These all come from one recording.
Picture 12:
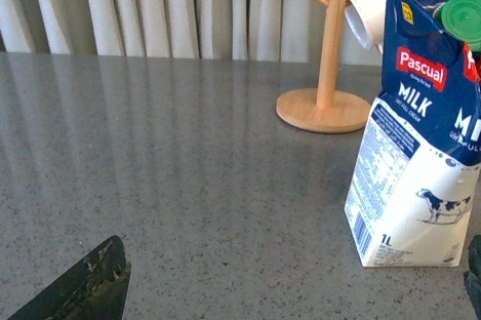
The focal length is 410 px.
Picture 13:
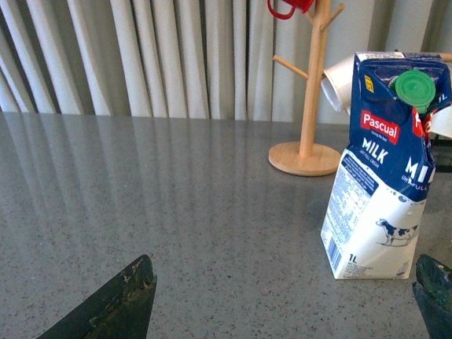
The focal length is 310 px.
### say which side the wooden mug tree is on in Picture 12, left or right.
right

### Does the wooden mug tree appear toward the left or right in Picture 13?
right

